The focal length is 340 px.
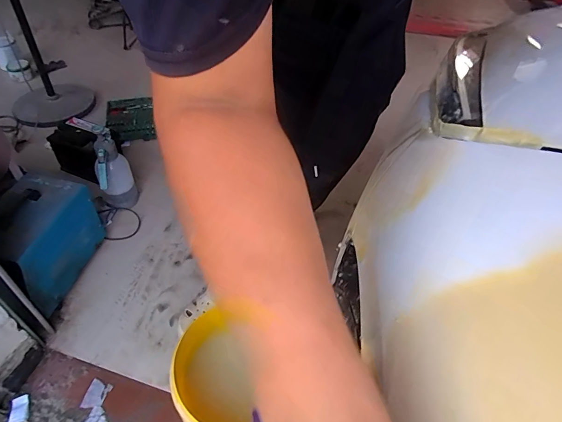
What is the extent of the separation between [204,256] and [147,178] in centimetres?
120.7

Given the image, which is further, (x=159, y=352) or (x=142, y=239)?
(x=142, y=239)

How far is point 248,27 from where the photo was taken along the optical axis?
20.4 cm

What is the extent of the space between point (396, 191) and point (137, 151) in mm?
1354

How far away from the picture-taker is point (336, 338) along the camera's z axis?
17.3cm

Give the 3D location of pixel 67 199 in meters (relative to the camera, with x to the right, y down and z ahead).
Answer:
(-0.602, -0.031, 0.892)

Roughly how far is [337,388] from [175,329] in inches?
35.64

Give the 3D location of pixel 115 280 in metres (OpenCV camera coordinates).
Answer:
(-0.528, 0.220, 1.032)

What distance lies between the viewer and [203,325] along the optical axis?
0.73 m

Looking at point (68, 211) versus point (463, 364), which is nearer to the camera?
point (463, 364)

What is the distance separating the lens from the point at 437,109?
1.417 ft

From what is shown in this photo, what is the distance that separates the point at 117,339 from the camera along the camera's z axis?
917 mm

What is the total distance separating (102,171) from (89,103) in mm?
867

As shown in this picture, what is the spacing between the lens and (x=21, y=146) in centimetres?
142.3

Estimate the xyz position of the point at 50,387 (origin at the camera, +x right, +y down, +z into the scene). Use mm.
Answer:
(-585, 448, 808)

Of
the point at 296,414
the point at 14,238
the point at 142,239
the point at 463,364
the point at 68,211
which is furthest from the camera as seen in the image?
the point at 142,239

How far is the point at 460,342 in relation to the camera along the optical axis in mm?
215

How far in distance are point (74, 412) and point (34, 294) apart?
1.007 ft

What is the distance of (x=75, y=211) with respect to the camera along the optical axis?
921 mm

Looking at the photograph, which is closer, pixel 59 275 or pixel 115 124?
pixel 59 275

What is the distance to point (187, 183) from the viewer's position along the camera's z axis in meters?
0.22

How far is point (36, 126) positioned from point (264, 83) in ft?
5.26

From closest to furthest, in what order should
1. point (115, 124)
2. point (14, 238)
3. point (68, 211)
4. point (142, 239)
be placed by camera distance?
point (14, 238) < point (68, 211) < point (142, 239) < point (115, 124)
